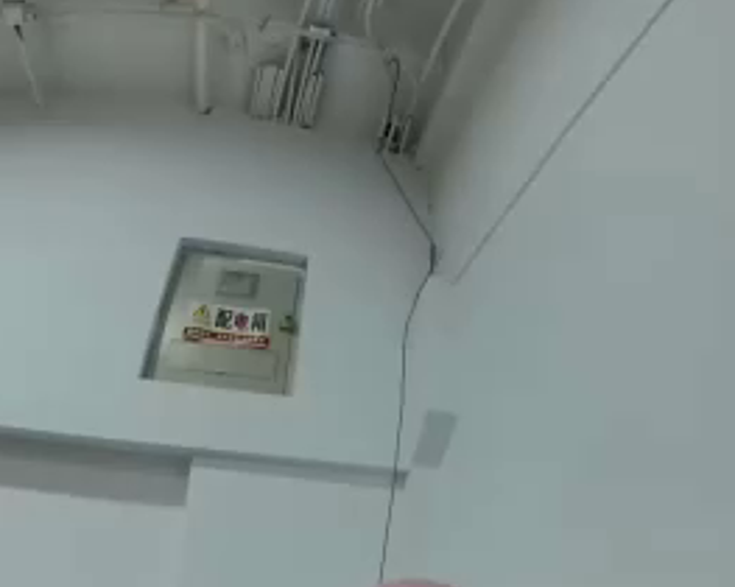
Operator: quick check: the point at (378, 127) or the point at (616, 423) closer to cam? Answer in a sentence.
Robot: Comparing the point at (378, 127) and the point at (616, 423), the smaller distance from the camera belongs to the point at (616, 423).
Operator: Next, the distance between the point at (616, 568) and the point at (616, 423). Answer in a sentence.
Robot: The distance separating the point at (616, 568) and the point at (616, 423) is roughly 25.1 cm.
Operator: Report the depth value at the point at (230, 166). Answer in a sentence.
Robot: The depth of the point at (230, 166) is 180.6 cm.
Operator: how far away is the point at (157, 560) from the camera in this shot
Answer in a sentence.
Robot: Relative to the camera, the point at (157, 560) sits at a depth of 101.1 cm.
